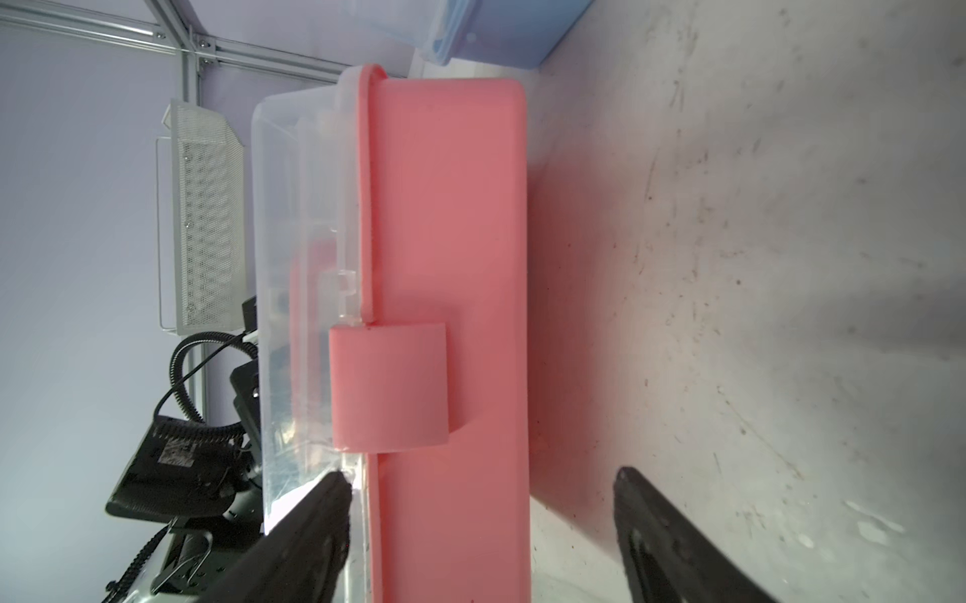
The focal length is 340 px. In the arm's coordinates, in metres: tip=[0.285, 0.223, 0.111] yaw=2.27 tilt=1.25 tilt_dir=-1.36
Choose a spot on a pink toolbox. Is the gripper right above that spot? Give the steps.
Pink toolbox: pixel (390, 164)
Where the gripper would land: (717, 440)
Offset right in the picture ≈ -0.053 m
Offset up in the picture ≈ 0.100 m
Picture right, in the arm's axes = (cos(yaw), sin(yaw)) = (cos(2.27), sin(2.27)) = (-0.644, 0.765)
Picture up, in the arm's axes = (-sin(yaw), cos(yaw)) = (-0.765, -0.644)
Move = offset right · picture right + offset up · picture up = -0.053 · (-0.644, 0.765) + 0.100 · (-0.765, -0.644) = (-0.042, -0.105) m
Goal = tip + move = (0.285, 0.223) + (-0.042, -0.105) = (0.243, 0.118) m
Length of the move = √((-0.042)² + (-0.105)²) = 0.113 m
Lined up (within 0.02 m)? 0.113 ≥ 0.02, so no
